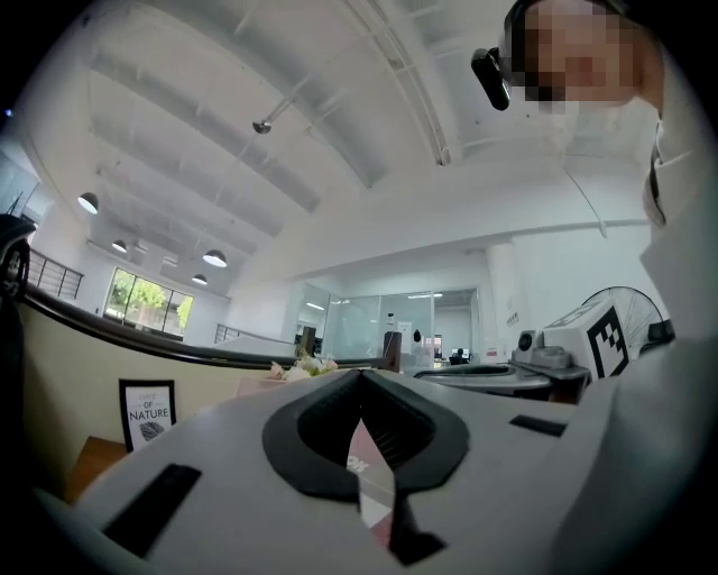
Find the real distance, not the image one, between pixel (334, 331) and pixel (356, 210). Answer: ~3.04 m
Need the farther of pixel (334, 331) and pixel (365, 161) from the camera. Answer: Pixel (334, 331)
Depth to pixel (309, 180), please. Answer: ~2.67 m
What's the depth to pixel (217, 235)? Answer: ~3.64 m
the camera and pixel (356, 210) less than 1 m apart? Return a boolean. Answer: False
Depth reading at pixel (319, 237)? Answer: ~2.86 m
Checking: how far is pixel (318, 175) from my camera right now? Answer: ~2.57 m
